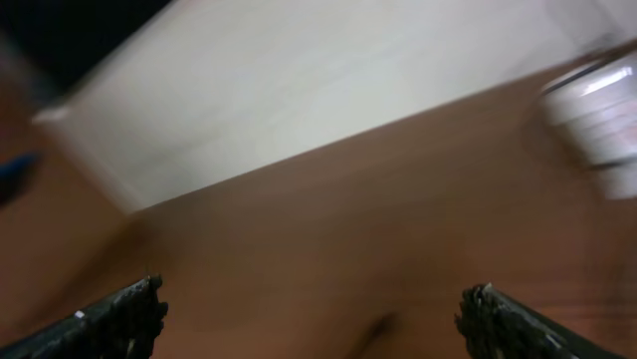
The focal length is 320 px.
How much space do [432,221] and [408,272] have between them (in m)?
0.069

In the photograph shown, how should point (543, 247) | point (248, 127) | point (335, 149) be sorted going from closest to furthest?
1. point (543, 247)
2. point (335, 149)
3. point (248, 127)

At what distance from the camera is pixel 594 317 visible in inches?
8.19

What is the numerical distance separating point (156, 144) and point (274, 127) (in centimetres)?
37.6

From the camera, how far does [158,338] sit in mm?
437

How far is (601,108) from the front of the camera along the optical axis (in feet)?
1.053

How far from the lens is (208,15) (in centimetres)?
61.5

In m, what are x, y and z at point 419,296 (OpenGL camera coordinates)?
(0.092, -0.104, -0.285)

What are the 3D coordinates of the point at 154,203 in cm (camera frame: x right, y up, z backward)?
(-52.8, -8.2, -105.6)

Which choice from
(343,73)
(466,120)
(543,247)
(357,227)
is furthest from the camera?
(343,73)

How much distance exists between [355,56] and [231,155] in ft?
1.326

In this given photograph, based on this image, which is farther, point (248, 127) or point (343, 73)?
point (248, 127)

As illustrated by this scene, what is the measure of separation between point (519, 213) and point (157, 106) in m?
0.793

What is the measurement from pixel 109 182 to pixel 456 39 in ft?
3.413

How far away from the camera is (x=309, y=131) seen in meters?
0.699

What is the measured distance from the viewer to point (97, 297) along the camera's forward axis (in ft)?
2.201

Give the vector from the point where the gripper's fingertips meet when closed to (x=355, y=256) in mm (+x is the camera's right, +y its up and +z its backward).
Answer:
(46, -54, -275)

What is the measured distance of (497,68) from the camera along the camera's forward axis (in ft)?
1.689

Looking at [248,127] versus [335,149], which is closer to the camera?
[335,149]

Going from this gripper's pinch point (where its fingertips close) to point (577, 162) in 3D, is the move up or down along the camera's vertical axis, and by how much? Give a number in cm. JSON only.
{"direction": "up", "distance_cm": 5.1}

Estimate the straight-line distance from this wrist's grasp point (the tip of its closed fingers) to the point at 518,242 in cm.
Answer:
25.5

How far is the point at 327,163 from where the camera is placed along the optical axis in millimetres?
619

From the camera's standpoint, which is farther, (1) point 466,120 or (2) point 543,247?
(1) point 466,120

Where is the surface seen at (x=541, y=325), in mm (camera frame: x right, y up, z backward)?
(47, -31, -67)

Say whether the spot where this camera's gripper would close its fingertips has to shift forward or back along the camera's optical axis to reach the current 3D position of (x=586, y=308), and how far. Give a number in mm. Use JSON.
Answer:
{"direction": "forward", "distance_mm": 119}

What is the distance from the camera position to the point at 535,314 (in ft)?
0.235

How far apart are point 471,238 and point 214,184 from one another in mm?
721
